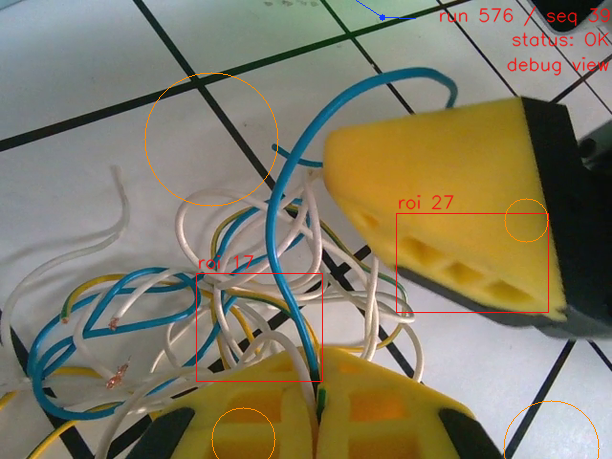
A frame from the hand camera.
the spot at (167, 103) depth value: 0.15 metres
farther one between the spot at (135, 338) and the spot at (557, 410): the spot at (557, 410)
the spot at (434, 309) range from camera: 0.16 metres
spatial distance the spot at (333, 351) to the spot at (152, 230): 0.08 metres
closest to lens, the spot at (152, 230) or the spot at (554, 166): the spot at (554, 166)
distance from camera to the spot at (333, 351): 0.09 metres
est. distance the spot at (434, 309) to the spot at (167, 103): 0.14 metres
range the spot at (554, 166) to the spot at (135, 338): 0.12 metres
